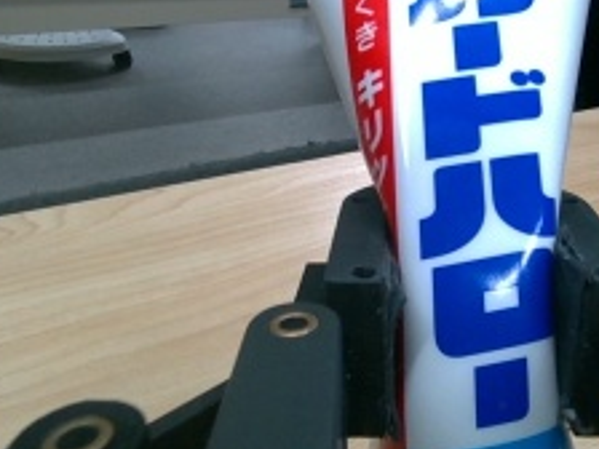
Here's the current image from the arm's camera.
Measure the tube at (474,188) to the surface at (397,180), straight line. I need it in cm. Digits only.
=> 1.2
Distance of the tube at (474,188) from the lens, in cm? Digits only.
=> 8.5
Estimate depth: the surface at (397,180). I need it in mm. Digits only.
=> 88
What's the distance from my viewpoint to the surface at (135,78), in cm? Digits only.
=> 164.0
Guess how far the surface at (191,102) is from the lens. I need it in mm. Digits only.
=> 1561
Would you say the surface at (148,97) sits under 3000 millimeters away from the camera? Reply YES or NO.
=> YES
